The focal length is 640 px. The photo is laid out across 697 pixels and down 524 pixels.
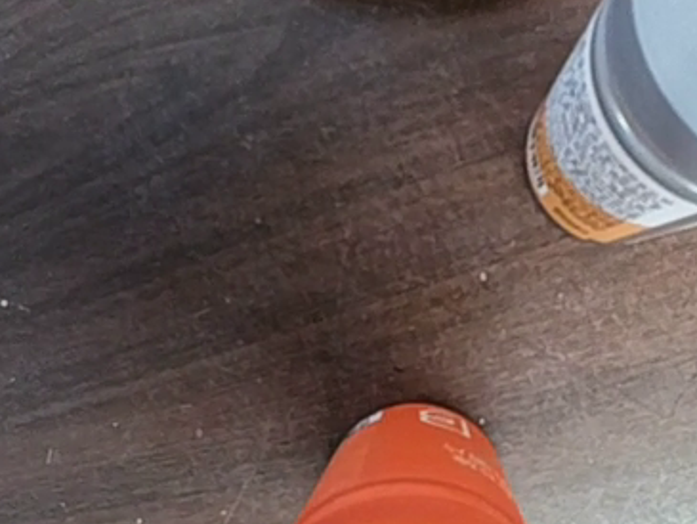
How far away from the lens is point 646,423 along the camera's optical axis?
0.18 metres

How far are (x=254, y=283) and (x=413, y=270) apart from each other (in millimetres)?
49

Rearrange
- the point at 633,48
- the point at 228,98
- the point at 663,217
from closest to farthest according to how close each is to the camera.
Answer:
the point at 633,48
the point at 663,217
the point at 228,98

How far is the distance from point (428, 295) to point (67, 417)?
13.0 centimetres

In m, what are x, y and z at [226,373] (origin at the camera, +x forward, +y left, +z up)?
(0.199, 0.039, -0.035)

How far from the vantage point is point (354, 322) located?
7.69 inches

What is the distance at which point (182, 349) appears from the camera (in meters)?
0.20

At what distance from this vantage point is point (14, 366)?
0.684 feet

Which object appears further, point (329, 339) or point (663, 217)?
point (329, 339)

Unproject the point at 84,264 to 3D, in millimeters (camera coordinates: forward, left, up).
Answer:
(207, 90, -1)

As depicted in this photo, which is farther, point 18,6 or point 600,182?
point 18,6

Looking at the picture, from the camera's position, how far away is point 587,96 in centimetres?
11.5

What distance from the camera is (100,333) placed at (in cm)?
20.5

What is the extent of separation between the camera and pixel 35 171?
0.694 ft

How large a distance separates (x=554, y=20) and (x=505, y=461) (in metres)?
0.14

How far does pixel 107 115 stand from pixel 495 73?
0.13 metres

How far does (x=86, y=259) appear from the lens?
207mm

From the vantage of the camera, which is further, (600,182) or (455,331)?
(455,331)

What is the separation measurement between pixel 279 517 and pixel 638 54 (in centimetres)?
17.0

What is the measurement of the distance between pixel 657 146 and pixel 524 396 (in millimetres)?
110

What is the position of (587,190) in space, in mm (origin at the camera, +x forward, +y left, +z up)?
(140, -55, 16)

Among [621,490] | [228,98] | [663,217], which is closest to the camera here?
[663,217]

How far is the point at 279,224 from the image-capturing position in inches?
7.86
